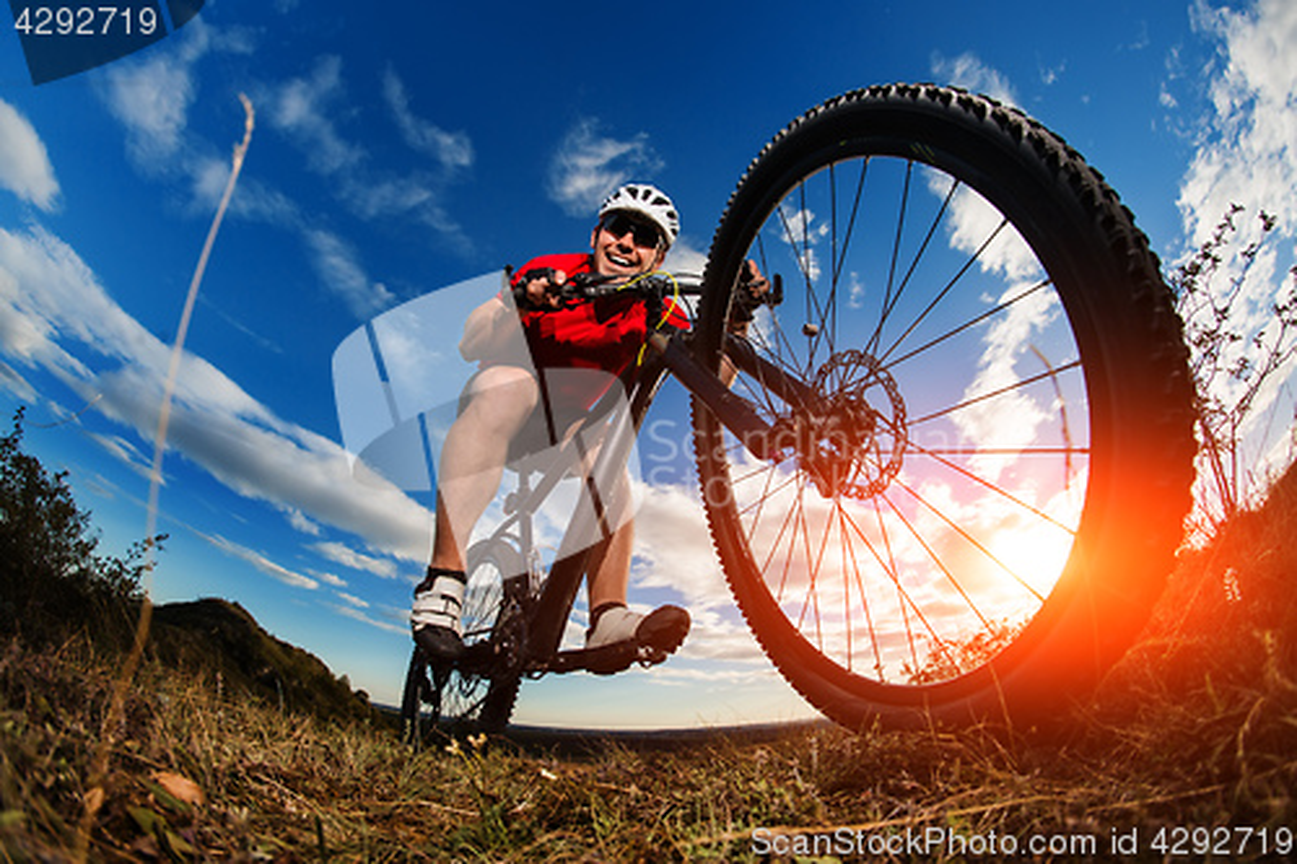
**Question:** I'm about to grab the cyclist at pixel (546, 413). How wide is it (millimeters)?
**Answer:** 498 millimeters wide.

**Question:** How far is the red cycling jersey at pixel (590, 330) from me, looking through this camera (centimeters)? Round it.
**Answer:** Approximately 223 centimeters.

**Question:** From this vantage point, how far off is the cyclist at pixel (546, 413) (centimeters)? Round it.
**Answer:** Close to 224 centimeters.

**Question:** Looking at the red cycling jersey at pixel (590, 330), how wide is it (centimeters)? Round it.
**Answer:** roughly 46 centimeters

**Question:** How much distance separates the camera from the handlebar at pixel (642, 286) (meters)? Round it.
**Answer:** 1.90 meters, roughly.

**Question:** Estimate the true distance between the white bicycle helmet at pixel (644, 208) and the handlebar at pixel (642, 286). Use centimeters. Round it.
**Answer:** Roughly 75 centimeters in a straight line.

